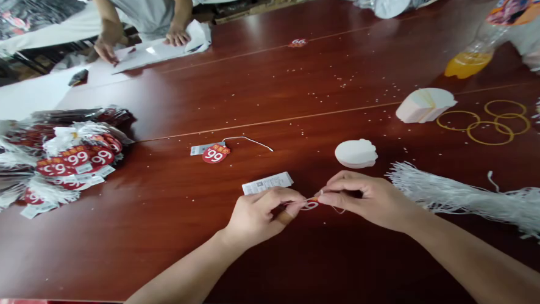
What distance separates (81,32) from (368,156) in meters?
3.198

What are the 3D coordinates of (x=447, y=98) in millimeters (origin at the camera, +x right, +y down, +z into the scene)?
(319, -125, 365)

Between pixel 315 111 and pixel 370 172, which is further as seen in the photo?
pixel 315 111

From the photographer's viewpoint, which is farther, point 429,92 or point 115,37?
point 115,37

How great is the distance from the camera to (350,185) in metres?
0.260

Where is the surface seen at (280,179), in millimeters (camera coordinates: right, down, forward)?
(21, 72, 365)

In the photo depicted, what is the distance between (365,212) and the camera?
24.0 cm

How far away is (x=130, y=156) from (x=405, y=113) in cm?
70.6

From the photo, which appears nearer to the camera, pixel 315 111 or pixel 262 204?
pixel 262 204

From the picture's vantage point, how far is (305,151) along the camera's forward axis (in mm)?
417

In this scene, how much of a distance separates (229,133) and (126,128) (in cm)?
38.8

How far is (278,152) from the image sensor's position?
0.427 meters

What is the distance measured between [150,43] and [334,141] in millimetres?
1218

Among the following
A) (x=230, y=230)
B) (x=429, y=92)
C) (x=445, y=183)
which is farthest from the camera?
(x=429, y=92)

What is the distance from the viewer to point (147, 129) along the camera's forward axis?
59.2 cm

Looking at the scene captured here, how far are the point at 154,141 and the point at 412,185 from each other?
62.9cm

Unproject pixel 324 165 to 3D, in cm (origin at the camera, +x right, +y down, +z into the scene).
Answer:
(11.4, 3.7, 39.8)

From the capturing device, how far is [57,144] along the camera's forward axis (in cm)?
48.5

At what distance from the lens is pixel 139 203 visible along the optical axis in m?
0.431

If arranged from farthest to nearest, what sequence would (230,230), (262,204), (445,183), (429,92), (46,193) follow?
(46,193) → (429,92) → (445,183) → (230,230) → (262,204)

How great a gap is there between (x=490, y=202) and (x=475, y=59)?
0.385 meters

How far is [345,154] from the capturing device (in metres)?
0.370

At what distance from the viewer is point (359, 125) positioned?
17.30 inches
